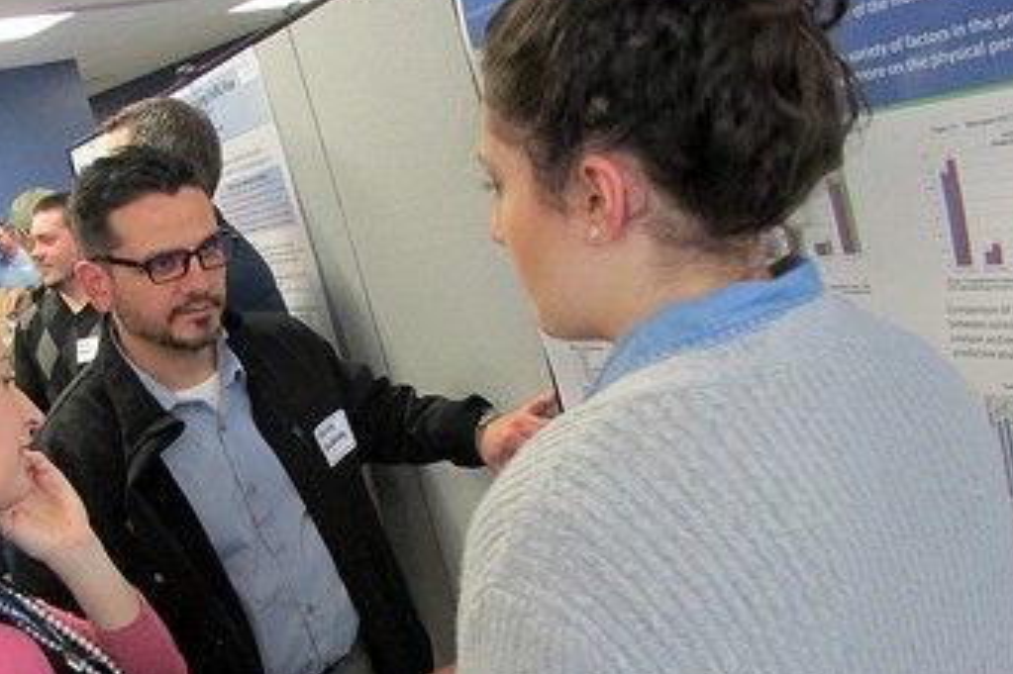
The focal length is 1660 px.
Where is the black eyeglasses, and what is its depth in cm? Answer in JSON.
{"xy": [179, 259], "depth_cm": 177.9}
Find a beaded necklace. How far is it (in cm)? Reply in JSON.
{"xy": [19, 619], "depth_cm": 132.3}
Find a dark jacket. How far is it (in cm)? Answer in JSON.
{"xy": [203, 595], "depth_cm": 176.4}
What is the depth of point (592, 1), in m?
0.981
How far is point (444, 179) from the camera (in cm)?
184.7
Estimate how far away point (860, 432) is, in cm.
96.3
